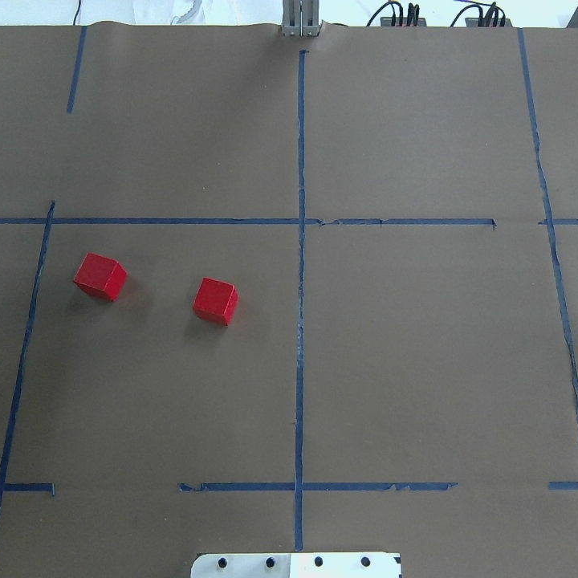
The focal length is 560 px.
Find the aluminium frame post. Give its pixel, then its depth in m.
(300, 18), 0.992 m
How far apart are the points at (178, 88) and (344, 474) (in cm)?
70.2
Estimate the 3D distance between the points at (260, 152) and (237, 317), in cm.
29.0
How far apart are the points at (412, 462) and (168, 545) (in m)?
0.340
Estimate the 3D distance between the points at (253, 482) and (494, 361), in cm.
38.4
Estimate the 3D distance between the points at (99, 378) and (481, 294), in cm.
57.8
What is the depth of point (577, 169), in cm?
93.5
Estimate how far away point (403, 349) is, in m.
0.825
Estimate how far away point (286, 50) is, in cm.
101.9
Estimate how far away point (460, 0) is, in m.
1.188
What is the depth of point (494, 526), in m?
0.740
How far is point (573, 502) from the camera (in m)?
0.754
